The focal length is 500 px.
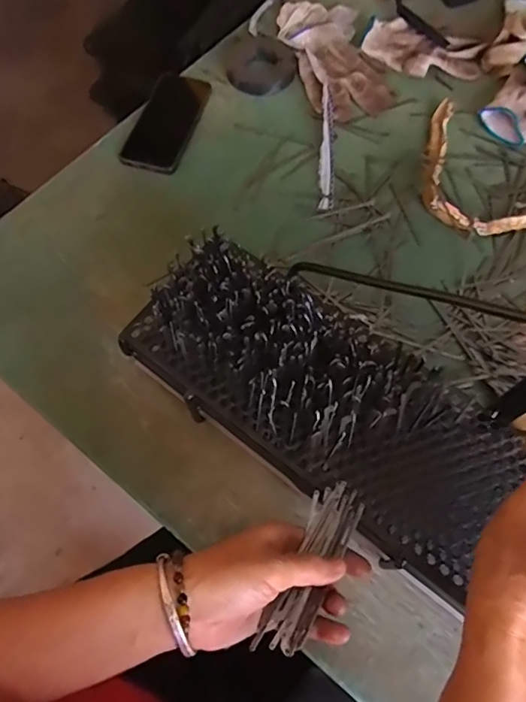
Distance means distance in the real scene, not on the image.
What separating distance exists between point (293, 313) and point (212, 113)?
0.408m

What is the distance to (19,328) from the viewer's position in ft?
1.771

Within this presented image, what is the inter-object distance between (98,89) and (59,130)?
0.285 meters

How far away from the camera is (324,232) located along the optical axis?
1.970ft

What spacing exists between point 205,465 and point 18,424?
779 millimetres

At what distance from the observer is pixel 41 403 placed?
514mm

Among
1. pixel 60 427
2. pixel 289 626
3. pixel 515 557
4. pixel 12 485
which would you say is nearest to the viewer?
pixel 515 557

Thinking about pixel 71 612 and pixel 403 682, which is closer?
pixel 71 612

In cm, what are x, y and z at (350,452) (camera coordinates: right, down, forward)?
(7.1, 8.2, 40.5)

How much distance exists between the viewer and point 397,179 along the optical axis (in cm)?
63.3

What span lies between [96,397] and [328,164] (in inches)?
15.84

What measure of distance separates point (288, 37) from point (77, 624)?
30.40 inches

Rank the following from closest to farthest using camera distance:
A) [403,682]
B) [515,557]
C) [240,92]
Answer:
[515,557]
[403,682]
[240,92]

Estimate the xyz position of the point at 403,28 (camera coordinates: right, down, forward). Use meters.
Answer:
(0.205, -0.468, 0.731)

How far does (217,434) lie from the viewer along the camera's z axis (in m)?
0.493

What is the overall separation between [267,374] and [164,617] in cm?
17.9

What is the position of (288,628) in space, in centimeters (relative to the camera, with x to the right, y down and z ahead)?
(1.8, 18.8, 34.0)

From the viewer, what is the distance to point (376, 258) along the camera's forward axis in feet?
1.933

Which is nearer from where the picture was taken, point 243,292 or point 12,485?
point 243,292

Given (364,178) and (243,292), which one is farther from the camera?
(364,178)

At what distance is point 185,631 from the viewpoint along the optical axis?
0.991 ft

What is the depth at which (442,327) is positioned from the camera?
54.9 centimetres

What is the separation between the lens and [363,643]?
0.427 m
